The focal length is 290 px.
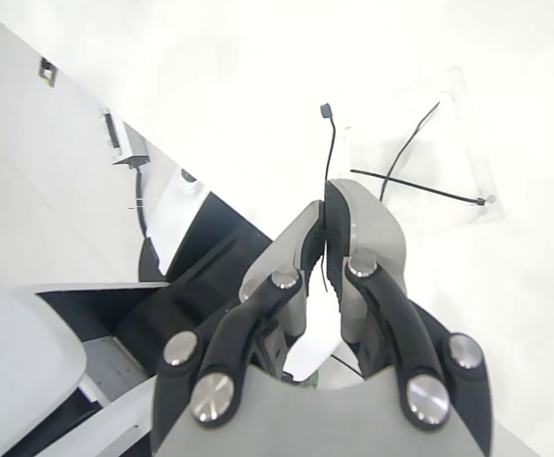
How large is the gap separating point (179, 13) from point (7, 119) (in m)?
2.047

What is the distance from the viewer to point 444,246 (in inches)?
7.81

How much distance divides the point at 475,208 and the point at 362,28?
15.8cm

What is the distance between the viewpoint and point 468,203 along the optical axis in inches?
7.22

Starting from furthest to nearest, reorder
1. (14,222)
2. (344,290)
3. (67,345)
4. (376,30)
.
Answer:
(14,222) > (67,345) > (376,30) > (344,290)

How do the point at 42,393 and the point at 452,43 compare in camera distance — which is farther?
the point at 42,393

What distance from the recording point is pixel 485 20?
15.0cm

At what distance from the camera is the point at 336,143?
0.221 metres

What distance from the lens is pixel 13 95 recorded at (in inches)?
66.66

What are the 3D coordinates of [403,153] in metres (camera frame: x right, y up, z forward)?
(0.096, 0.057, 0.197)

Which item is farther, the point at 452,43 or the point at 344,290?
the point at 452,43

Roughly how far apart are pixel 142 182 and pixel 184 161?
118.9 cm

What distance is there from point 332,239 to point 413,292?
0.464ft

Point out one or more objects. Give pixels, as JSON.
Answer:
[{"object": "thin black zip tie", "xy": [332, 150]}, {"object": "clear plastic pouch", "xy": [482, 168]}]

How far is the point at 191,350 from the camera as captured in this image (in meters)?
0.077

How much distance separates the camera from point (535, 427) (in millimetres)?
197

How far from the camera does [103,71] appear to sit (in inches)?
12.87

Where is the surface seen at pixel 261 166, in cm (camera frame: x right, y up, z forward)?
(-1.2, 5.8, 26.1)
